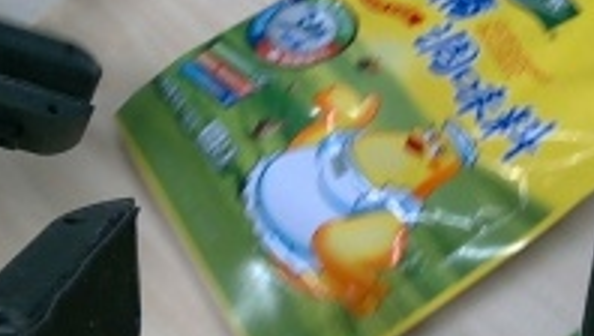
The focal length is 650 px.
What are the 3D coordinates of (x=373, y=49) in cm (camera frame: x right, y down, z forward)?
(2.8, -4.2, 23.6)

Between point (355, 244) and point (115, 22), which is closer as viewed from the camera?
point (355, 244)

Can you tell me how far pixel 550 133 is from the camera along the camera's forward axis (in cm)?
21.1

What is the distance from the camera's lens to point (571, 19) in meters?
0.240

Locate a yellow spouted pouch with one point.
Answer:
(445, 112)

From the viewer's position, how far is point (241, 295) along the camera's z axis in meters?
0.201

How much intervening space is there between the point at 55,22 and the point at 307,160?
16.5 centimetres

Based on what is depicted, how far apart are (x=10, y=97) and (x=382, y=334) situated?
5.02 inches

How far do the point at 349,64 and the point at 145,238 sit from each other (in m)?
0.097

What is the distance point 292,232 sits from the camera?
0.203 meters

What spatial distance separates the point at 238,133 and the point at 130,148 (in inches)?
2.30

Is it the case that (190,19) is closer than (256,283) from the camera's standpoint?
No

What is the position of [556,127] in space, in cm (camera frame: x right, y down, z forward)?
(8.4, -1.3, 21.2)

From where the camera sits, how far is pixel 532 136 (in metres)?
0.213

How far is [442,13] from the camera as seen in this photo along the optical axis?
240mm

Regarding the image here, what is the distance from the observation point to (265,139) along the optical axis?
0.220 meters

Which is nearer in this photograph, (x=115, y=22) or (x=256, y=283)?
(x=256, y=283)

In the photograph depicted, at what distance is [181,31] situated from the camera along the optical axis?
0.952 feet
